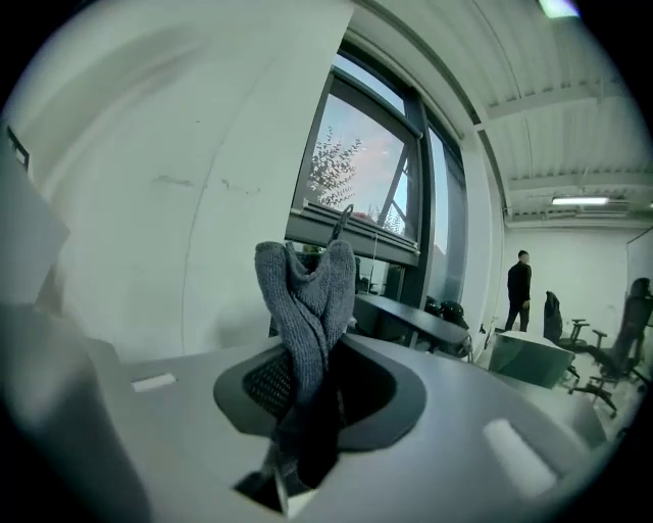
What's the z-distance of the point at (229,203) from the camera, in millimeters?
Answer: 143 mm.
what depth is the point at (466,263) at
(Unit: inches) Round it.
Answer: 52 in.
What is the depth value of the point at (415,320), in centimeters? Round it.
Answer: 9 cm.
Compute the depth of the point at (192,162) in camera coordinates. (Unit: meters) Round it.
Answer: 0.12 m.
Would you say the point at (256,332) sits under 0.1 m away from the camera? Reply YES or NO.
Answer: NO.
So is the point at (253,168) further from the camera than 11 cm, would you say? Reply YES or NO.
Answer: YES.
